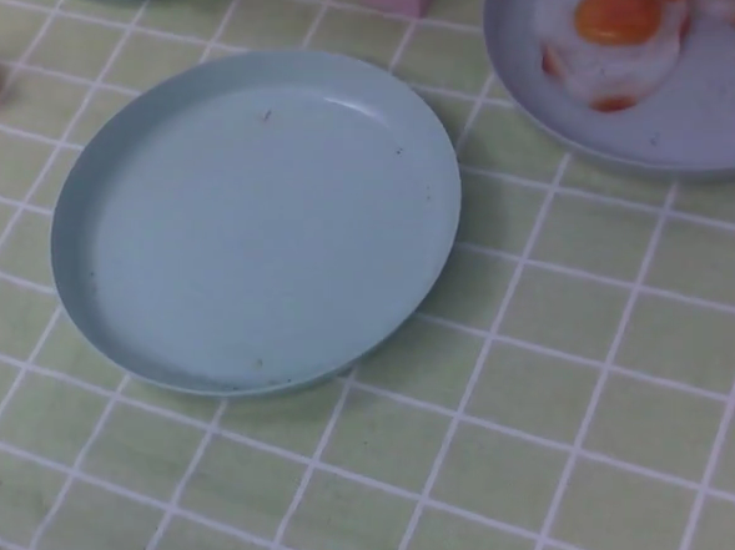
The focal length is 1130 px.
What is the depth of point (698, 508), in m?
0.423
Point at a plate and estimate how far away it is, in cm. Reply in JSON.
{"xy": [251, 232], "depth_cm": 52.2}
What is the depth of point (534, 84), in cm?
52.0
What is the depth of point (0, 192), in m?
0.571
